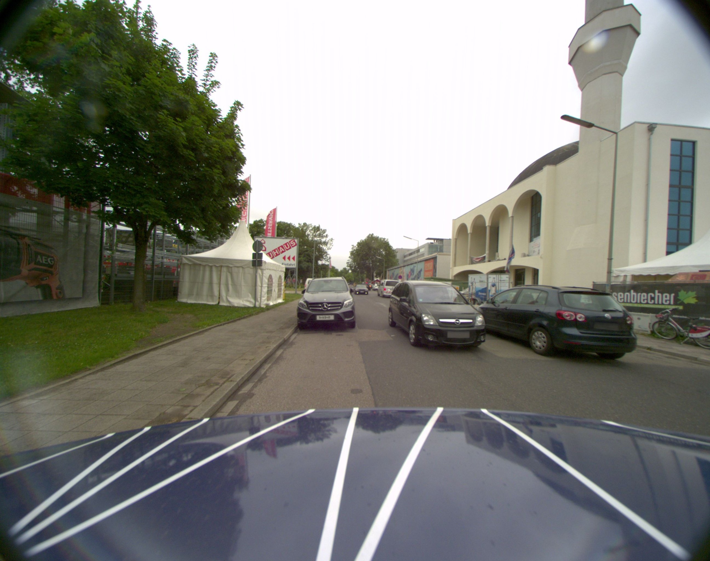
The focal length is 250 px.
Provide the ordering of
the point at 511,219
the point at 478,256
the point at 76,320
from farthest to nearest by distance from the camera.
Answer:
the point at 478,256 > the point at 511,219 > the point at 76,320

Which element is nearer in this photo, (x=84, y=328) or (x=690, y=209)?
(x=84, y=328)

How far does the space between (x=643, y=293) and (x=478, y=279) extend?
10203 millimetres

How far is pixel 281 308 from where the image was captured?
45.2ft

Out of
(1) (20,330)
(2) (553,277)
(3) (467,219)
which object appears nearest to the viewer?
(1) (20,330)

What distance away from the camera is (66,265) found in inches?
317

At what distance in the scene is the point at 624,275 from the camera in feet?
43.3

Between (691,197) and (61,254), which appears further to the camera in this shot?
(691,197)

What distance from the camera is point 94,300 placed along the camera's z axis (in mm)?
9009

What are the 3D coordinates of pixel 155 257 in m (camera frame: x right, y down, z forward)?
(-9.76, -1.25, 12.14)

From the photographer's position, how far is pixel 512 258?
81.3 feet

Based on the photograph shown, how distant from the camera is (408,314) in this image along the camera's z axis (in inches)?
256

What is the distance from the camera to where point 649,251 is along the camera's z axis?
49.4ft

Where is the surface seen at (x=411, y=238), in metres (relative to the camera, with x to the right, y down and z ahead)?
(8.32, -6.75, 37.85)

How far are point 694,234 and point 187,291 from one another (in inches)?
1151

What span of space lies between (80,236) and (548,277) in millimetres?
27864

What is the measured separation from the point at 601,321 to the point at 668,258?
13.2 meters

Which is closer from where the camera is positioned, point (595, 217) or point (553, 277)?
point (595, 217)

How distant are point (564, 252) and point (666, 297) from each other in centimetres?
1205

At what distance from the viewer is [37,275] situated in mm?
7275

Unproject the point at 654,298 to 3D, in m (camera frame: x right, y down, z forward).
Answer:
(10.98, 0.57, 9.18)

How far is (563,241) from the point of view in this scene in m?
19.5

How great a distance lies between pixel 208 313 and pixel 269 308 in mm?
3291
